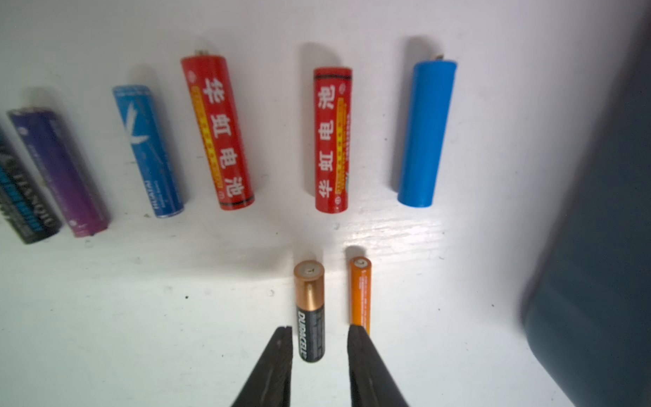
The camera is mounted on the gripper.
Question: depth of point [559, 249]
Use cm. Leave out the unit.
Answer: 11.3

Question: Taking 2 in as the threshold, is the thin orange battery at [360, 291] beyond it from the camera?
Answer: Yes

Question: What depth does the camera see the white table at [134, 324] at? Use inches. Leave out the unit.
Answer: 4.5

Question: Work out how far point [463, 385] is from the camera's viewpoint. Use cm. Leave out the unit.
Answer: 15.6

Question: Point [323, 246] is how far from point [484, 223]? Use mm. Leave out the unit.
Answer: 76

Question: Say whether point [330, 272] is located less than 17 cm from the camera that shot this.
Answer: Yes

